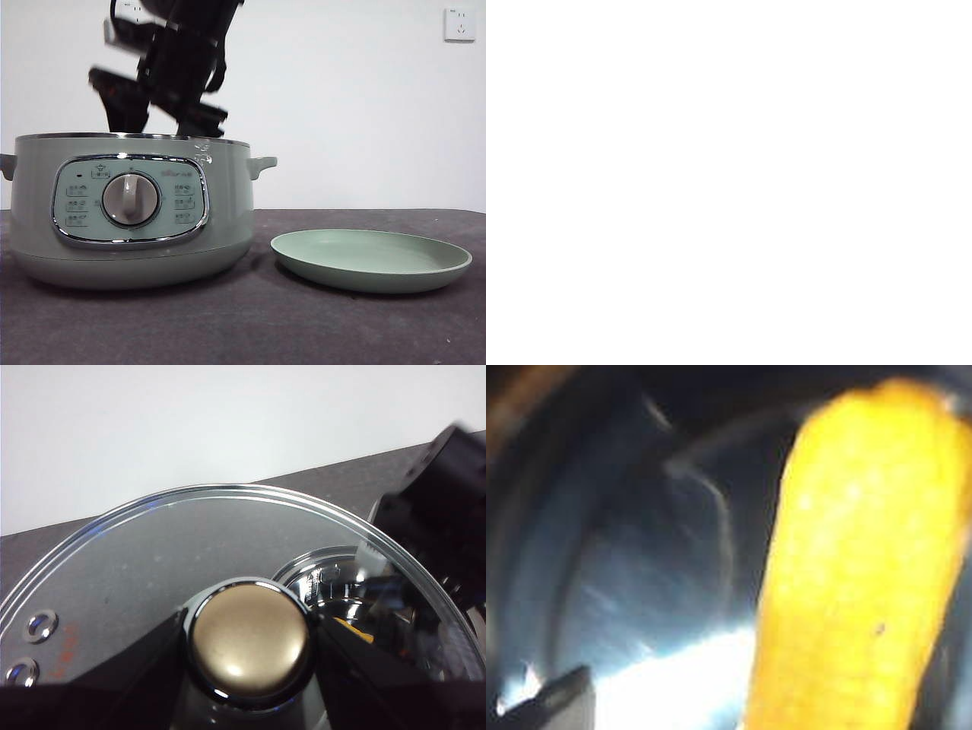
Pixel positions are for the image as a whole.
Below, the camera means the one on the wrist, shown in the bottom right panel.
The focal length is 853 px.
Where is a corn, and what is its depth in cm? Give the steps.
Location: (849, 676)
Opposite edges: (751, 670), (916, 704)
Size in pixels = √((916 - 751)² + (704 - 670)²) = 168 px
True size ≈ 3.1 cm
Distance = focal length · true size / size in pixels = 853 · 3.1 / 168 = 15.7 cm
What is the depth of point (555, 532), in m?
0.20
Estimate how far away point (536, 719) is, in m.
0.11
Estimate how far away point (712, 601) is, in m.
0.21
